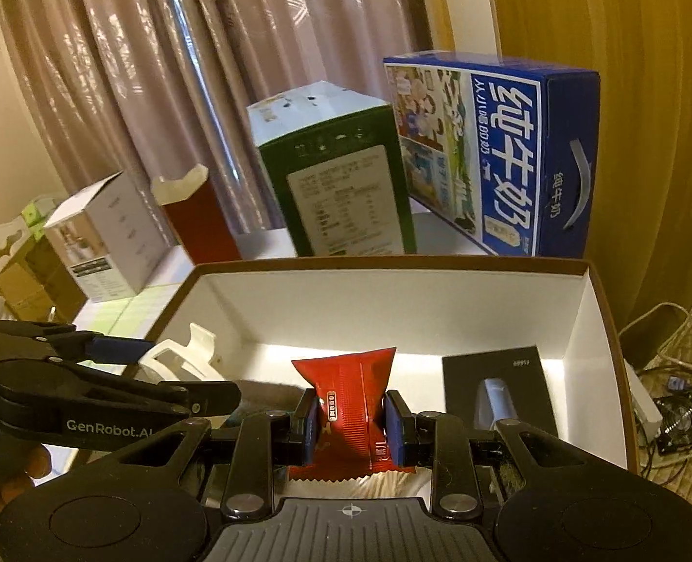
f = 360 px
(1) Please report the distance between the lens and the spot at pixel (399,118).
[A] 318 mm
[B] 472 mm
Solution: B
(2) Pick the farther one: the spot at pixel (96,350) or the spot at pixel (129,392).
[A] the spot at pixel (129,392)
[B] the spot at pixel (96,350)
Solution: B
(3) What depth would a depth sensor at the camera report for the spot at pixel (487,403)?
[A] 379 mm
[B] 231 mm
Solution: B
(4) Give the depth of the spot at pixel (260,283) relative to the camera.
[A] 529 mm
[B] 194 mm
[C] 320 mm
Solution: C
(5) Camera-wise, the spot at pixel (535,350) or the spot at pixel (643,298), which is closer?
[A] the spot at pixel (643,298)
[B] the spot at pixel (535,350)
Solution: B
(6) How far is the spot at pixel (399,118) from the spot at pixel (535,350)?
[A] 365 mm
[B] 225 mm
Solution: A
